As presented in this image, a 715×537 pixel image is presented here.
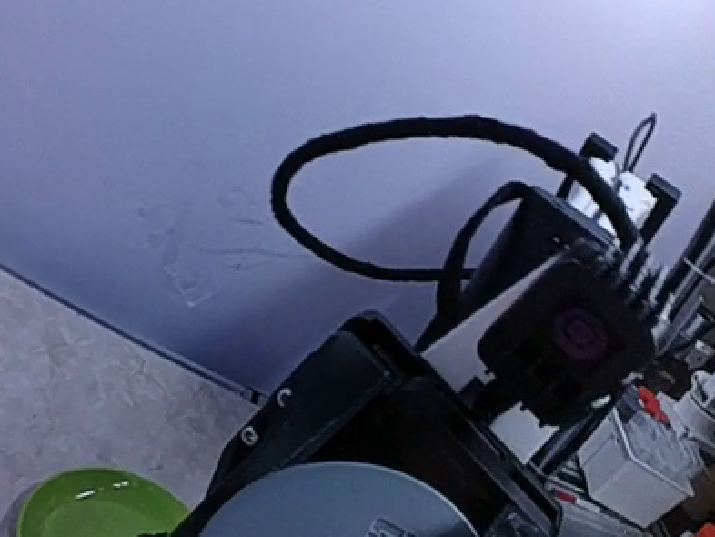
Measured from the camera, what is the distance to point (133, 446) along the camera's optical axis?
0.53 m

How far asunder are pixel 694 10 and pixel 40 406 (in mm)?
750

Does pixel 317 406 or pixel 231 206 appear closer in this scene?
pixel 317 406

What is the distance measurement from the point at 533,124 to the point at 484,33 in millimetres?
107

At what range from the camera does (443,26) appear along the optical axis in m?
0.60

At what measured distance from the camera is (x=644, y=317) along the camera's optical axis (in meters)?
0.14

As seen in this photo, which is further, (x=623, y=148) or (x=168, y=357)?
(x=168, y=357)

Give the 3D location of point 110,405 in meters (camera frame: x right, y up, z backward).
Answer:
(-0.227, -0.127, -0.555)

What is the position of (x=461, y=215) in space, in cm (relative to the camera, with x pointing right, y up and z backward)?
(11.0, 5.6, -67.8)

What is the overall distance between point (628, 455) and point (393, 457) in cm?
74.7

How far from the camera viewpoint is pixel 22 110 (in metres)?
0.64

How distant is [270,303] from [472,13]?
384 millimetres

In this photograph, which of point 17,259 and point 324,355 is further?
point 17,259

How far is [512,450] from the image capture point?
201mm

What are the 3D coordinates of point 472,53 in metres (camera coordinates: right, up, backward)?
(0.116, 0.213, -0.611)

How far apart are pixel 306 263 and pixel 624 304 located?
0.58m

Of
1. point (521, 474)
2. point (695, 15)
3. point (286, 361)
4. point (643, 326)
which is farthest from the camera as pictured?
point (286, 361)

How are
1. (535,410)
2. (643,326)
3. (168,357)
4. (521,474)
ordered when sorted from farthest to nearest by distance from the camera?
(168,357) > (521,474) > (535,410) > (643,326)

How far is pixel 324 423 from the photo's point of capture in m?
0.18

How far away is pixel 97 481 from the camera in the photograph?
456 millimetres

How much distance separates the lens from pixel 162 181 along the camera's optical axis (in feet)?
2.21

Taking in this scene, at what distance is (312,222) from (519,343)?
53.3cm

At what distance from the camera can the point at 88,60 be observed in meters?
0.62
